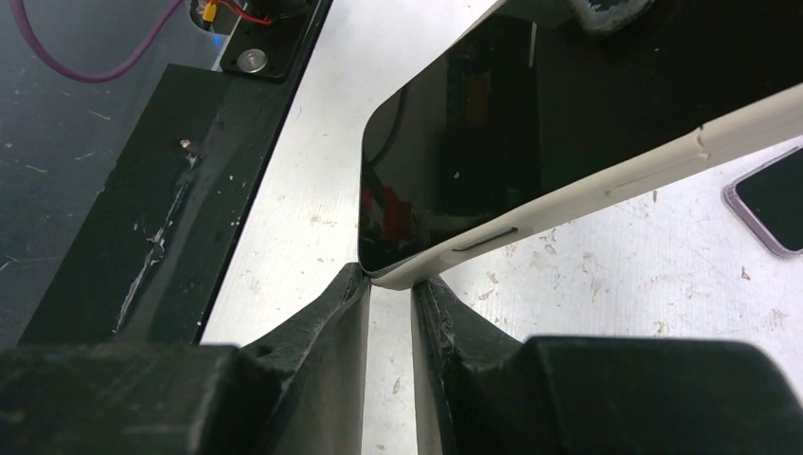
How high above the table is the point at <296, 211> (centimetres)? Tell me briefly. It's 0.0 cm up.
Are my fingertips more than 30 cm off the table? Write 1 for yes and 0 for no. 0
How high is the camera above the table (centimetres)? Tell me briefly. It's 32.8 cm up.
